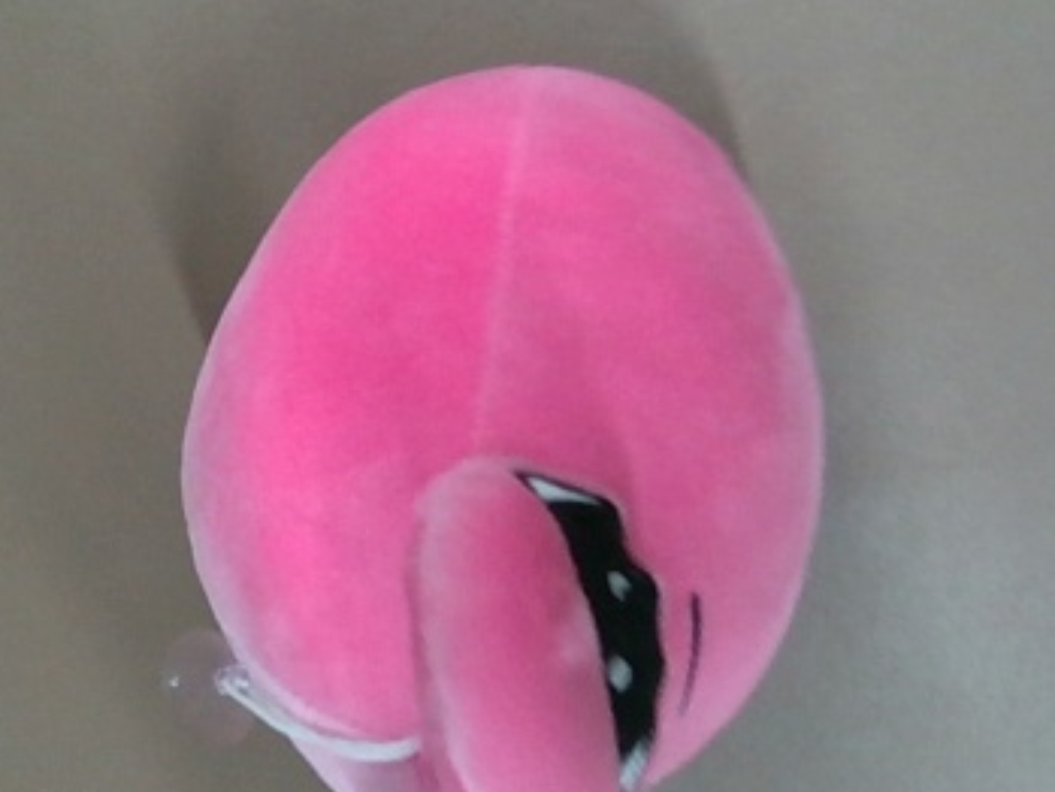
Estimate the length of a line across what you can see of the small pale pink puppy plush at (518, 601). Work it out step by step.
True size ≈ 12.9 cm
Edge pixels: (185, 449), (740, 703)
Apparent size = √((740 - 185)² + (703 - 449)²) = 610 px
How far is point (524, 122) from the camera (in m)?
0.223
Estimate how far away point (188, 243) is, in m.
0.323
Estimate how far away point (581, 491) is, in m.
0.187
